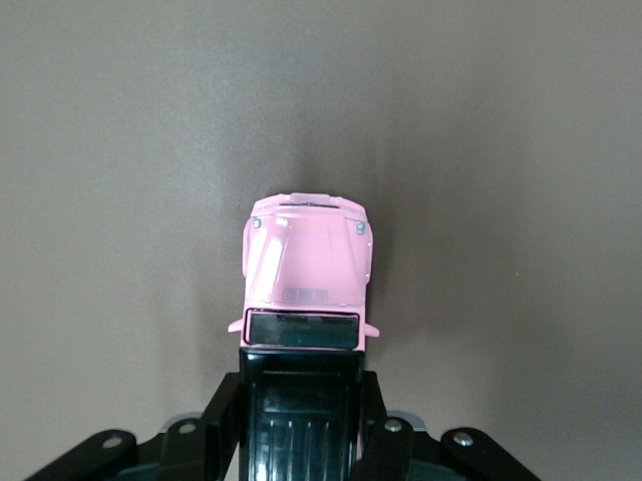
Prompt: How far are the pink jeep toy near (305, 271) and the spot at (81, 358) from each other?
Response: 12.1 cm

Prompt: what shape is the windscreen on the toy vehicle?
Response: it's roughly a wide rectangle.

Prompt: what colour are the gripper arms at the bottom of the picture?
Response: the gripper arms are black.

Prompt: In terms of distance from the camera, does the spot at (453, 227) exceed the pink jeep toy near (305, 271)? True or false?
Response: true

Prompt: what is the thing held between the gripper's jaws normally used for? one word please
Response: play

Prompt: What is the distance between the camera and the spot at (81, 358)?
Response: 17.7 cm

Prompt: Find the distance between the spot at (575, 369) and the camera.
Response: 18.5 cm

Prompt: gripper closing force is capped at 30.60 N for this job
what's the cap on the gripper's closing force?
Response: 30.60 N

